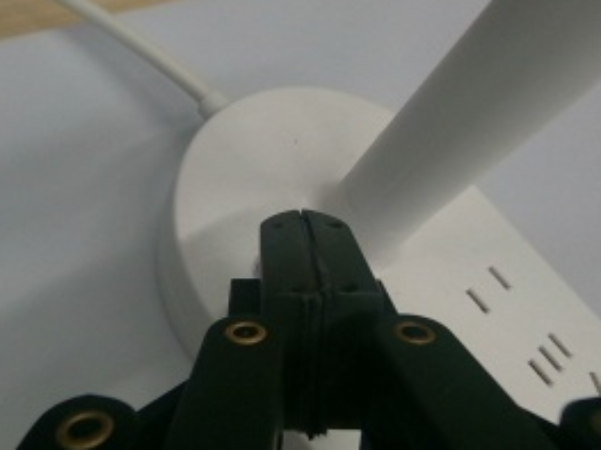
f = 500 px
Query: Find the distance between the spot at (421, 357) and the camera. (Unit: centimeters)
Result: 6.8 centimeters.
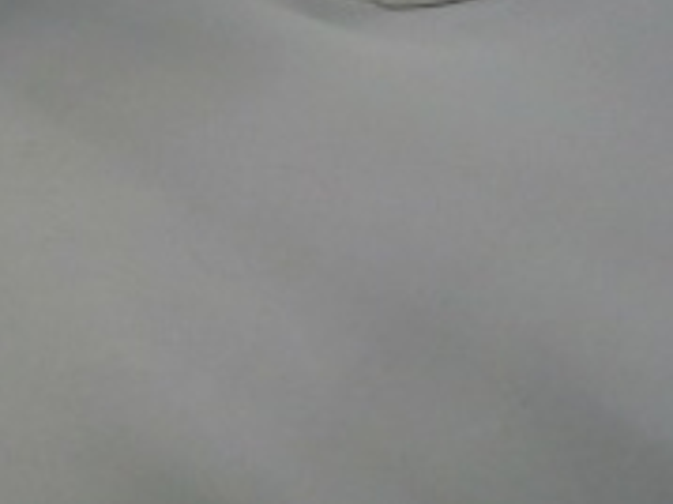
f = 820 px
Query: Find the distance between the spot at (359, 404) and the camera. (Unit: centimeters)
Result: 17.8 centimeters.
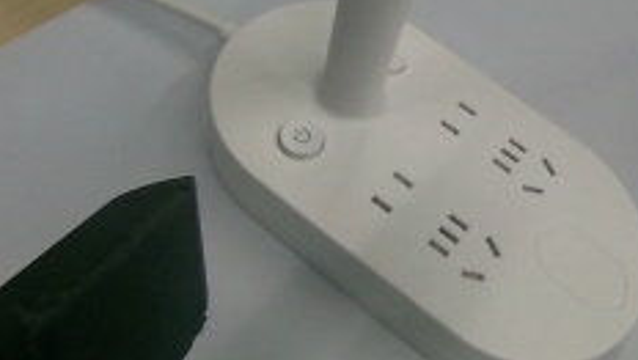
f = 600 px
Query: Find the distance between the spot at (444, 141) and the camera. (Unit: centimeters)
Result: 21.8 centimeters.
